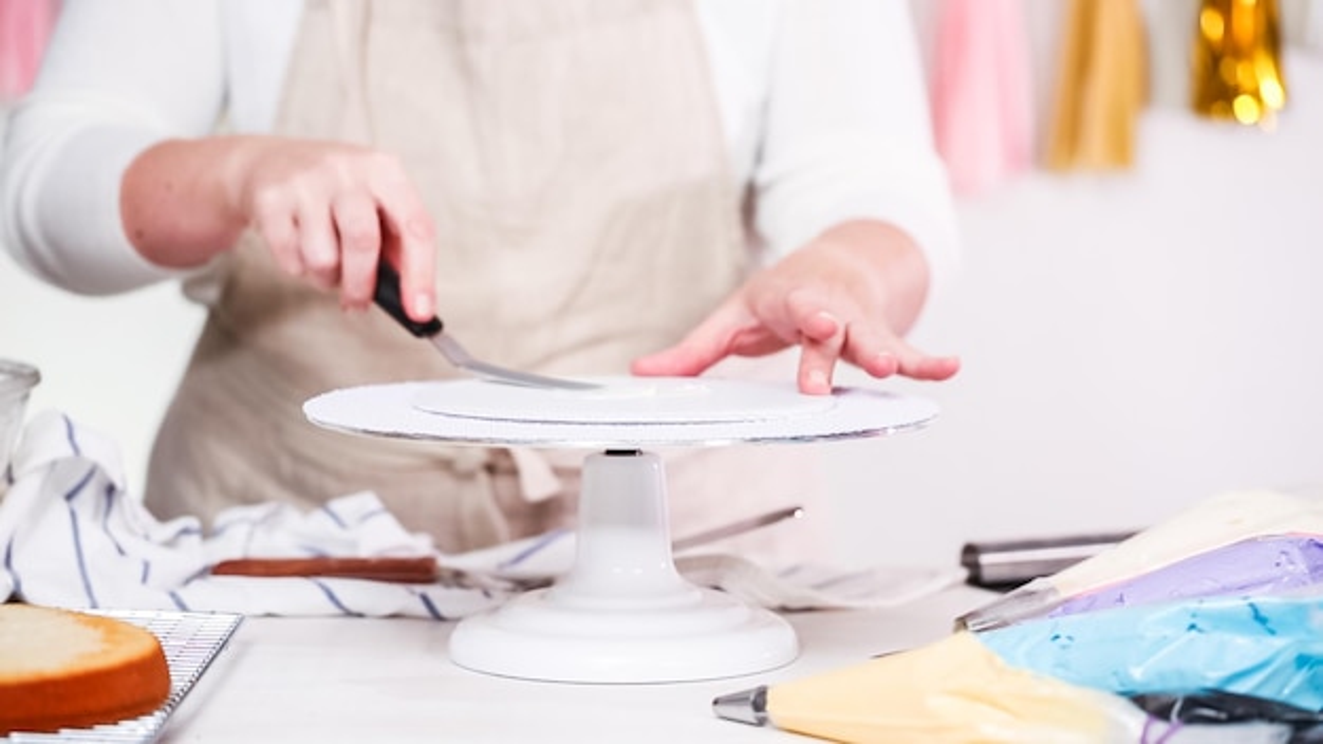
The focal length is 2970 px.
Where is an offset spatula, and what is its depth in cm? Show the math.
Position in the image: (453, 345)
Opposite edges: (375, 292), (594, 387)
Size in pixels = √((594 - 375)² + (387 - 292)²) = 239 px
True size ≈ 12.5 cm
Distance from the camera = focal length · true size / size in pixels = 2970 · 12.5 / 239 = 155.3 cm
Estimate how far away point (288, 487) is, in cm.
199.4
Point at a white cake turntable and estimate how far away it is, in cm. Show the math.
Position in the image: (622, 512)
Opposite edges: (309, 419), (930, 419)
Size in pixels = 930 - 309 = 621 px
True size ≈ 29.2 cm
Distance from the camera = focal length · true size / size in pixels = 2970 · 29.2 / 621 = 139.7 cm
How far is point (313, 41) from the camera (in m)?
2.00
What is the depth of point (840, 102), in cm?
198.5
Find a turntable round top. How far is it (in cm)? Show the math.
Position in the image: (616, 415)
Opposite edges: (305, 408), (933, 415)
Size in pixels = √((933 - 305)² + (415 - 408)²) = 628 px
True size ≈ 29.0 cm
Distance from the camera = focal length · true size / size in pixels = 2970 · 29.0 / 628 = 137.1 cm
